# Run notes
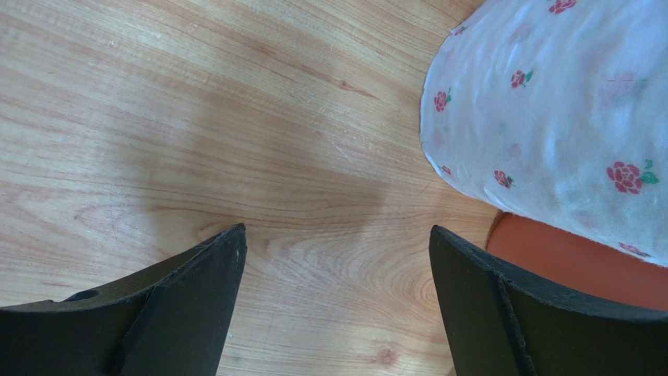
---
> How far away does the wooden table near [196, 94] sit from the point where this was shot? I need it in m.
roughly 0.134 m
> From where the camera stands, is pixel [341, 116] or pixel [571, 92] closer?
pixel [571, 92]
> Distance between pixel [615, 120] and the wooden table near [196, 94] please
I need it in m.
roughly 0.138 m
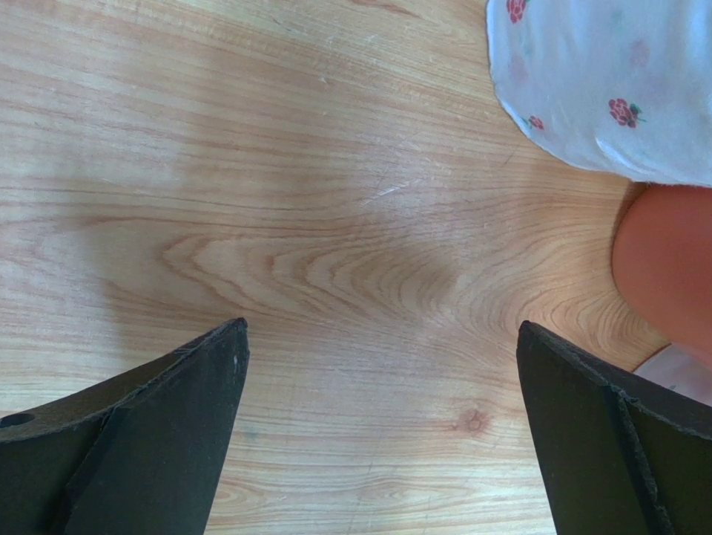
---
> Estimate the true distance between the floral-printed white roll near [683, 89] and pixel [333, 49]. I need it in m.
roughly 0.090 m
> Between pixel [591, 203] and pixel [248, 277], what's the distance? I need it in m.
roughly 0.130 m
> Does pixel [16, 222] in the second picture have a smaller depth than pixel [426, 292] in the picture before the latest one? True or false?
true
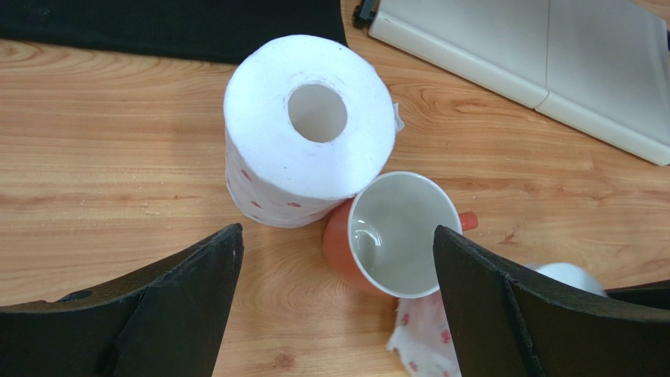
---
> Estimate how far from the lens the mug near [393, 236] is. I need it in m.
roughly 0.298 m
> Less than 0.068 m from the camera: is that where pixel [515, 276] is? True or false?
false
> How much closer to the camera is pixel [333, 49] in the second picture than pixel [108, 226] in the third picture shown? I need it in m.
0.117 m
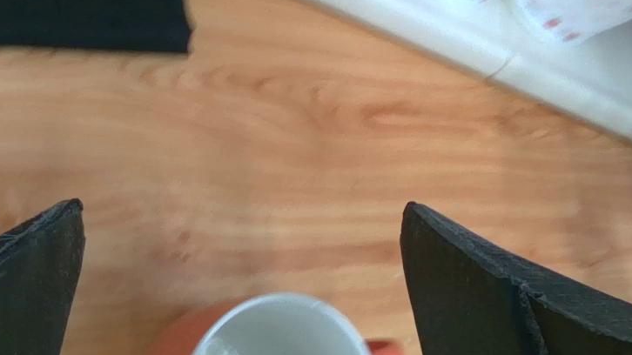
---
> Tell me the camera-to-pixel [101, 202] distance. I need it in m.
roughly 0.286 m
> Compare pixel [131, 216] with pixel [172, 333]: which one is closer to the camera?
pixel [172, 333]
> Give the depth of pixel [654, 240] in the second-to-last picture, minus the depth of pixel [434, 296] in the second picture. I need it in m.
0.268 m
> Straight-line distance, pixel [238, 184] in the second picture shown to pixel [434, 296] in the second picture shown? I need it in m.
roughly 0.077 m
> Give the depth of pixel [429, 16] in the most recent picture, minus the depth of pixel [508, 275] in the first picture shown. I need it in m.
0.324 m
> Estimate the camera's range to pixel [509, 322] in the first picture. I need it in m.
roughly 0.080 m
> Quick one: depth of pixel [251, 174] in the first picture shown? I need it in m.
roughly 0.149 m
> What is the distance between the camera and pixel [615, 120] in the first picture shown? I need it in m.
roughly 0.088 m
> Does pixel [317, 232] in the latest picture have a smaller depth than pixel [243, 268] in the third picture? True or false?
false
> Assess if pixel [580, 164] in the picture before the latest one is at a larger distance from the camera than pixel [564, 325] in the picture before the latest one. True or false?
true
